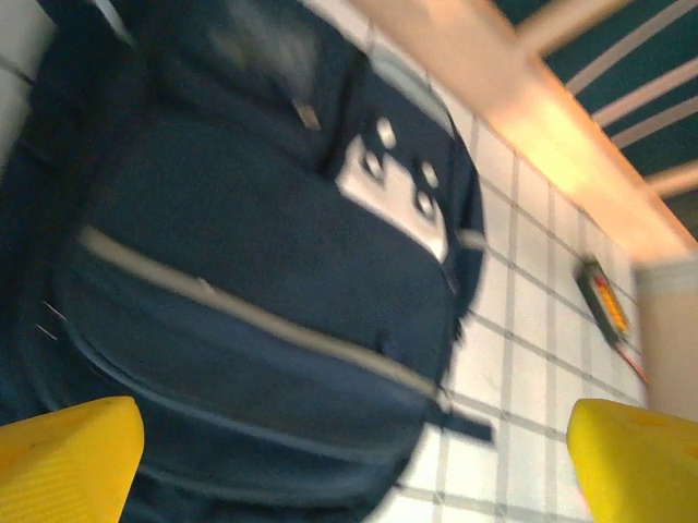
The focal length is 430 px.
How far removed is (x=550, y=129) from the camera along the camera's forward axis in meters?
0.623

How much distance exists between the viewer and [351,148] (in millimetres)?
323

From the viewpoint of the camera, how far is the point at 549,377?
0.583 meters

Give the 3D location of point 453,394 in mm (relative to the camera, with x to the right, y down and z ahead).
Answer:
(114, 141, 464)

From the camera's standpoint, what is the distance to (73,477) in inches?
2.86

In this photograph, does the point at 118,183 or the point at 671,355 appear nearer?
the point at 118,183

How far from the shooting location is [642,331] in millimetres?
852

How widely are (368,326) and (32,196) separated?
0.207m

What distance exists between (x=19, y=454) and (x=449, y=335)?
11.26 inches

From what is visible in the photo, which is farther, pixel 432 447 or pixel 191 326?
pixel 432 447

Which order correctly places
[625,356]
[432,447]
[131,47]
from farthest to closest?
[625,356]
[432,447]
[131,47]

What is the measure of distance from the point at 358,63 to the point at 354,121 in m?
0.068

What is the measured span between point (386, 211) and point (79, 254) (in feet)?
0.656

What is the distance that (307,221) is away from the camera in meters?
0.275

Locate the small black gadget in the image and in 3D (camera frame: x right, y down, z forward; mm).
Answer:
(602, 300), at (414, 58, 693)

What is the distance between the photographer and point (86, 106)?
256 millimetres

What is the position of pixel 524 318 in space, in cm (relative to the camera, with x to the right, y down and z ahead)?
(23.9, 7.4, 57.9)

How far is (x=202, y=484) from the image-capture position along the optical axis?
8.32 inches
